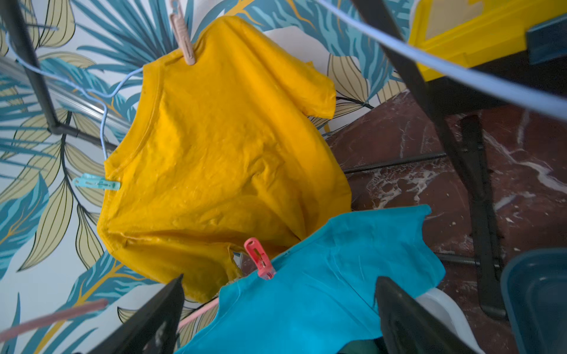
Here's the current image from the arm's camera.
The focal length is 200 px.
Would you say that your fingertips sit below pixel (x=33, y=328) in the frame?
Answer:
No
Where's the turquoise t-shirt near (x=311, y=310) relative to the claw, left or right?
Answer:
Right
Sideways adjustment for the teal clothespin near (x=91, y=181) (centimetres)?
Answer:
Left: 28.9cm
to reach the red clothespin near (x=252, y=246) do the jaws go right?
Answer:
No
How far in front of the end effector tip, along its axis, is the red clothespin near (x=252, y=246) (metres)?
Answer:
About 0.083m
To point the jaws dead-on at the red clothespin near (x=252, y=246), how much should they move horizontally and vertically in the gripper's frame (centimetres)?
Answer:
Left: 2.6cm / down: 5.9cm
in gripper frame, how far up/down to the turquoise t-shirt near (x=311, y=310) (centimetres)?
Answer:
Down: 14.1cm
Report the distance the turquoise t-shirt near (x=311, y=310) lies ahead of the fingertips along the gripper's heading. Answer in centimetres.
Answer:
About 7.5cm
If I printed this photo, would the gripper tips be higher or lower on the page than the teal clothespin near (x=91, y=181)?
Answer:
Lower
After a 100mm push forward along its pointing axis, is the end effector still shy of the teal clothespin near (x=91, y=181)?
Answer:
Yes
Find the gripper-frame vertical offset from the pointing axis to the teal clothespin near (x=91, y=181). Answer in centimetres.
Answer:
Down: 5.7cm
